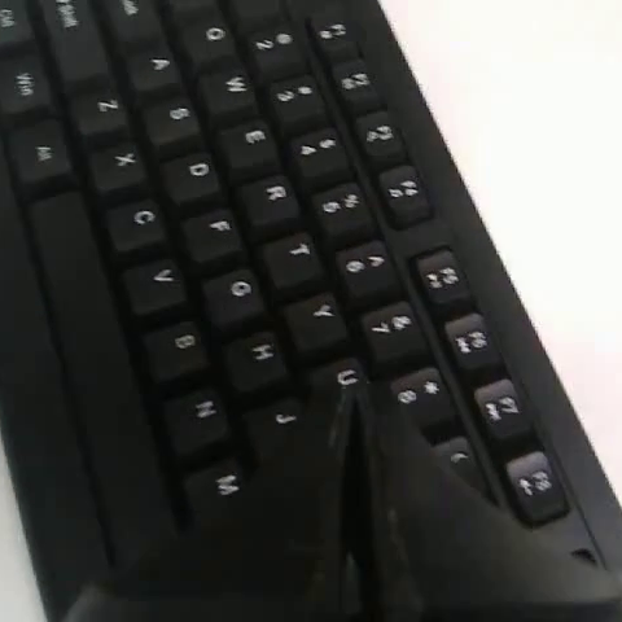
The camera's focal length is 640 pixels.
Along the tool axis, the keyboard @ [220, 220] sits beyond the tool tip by 0.07m.
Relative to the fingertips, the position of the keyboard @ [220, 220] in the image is higher.
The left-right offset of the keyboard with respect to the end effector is 0.04m to the left.
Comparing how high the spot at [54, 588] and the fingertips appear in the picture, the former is lower.
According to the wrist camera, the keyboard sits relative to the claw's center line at 0.03m up.
